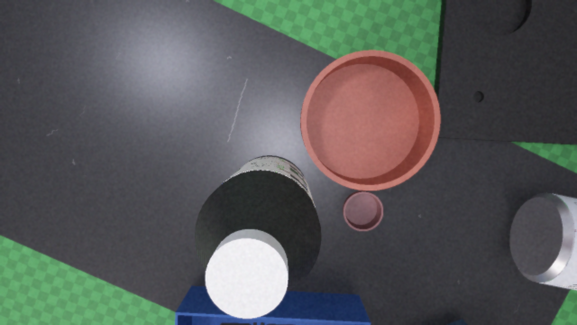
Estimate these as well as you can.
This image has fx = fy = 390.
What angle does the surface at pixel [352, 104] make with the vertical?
90 degrees
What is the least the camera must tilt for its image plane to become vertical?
85 degrees
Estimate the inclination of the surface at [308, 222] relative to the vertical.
28 degrees
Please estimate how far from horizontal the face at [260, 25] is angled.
3 degrees
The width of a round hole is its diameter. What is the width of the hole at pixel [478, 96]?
0.3 inches
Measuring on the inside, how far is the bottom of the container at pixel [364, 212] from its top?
0.4 inches
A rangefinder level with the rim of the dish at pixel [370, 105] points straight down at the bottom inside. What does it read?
1.3 inches
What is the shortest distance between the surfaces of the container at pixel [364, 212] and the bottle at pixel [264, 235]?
1.1 inches
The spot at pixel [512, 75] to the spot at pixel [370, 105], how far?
4.3 inches
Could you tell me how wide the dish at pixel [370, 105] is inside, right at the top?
3.6 inches
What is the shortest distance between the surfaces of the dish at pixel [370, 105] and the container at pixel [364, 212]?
0.2 inches
